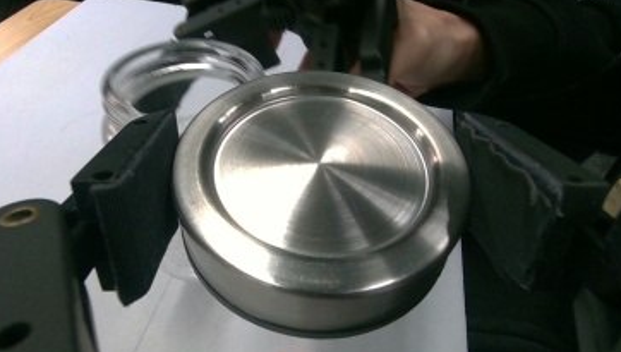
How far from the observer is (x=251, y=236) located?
0.264 ft

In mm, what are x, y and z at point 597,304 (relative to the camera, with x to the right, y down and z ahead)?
(52, 23, 70)

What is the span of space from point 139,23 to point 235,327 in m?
0.433

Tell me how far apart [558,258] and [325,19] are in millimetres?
130

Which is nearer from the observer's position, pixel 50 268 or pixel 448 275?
pixel 50 268

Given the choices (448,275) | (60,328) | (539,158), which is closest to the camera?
(60,328)

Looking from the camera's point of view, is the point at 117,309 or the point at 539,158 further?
the point at 117,309

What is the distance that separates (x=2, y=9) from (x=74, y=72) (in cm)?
147.1

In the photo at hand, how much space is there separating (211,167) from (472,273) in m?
0.249

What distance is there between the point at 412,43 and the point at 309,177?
156mm

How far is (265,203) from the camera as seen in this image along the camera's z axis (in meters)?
0.087

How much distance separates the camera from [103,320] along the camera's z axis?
0.238 m

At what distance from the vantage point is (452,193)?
3.56 inches

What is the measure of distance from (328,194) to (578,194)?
0.162 ft

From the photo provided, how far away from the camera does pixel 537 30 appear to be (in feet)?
0.842

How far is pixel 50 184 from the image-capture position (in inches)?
12.10

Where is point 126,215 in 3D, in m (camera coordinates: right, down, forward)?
(-0.036, 0.008, 0.071)

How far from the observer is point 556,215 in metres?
0.073

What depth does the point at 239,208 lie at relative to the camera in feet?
0.281

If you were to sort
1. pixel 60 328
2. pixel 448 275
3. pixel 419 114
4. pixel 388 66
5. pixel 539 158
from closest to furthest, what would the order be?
pixel 60 328 < pixel 539 158 < pixel 419 114 < pixel 388 66 < pixel 448 275

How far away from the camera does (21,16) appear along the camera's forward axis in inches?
20.06

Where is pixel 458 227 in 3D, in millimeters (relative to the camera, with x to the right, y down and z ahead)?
(33, 12, 86)

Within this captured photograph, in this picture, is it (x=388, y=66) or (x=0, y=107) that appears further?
(x=0, y=107)
